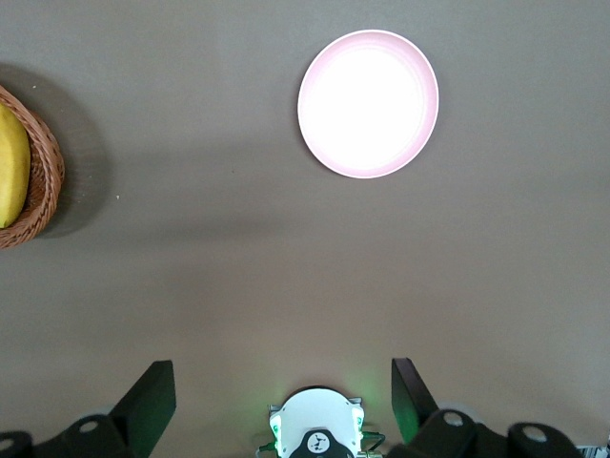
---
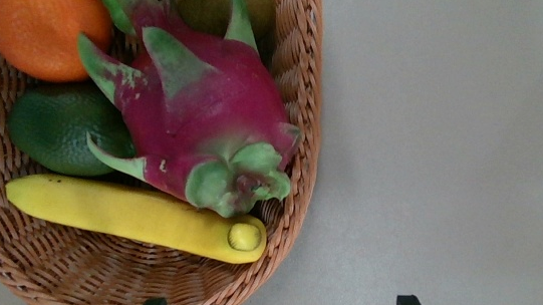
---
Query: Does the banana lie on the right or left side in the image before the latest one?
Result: Left.
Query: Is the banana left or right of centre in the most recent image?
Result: Left.
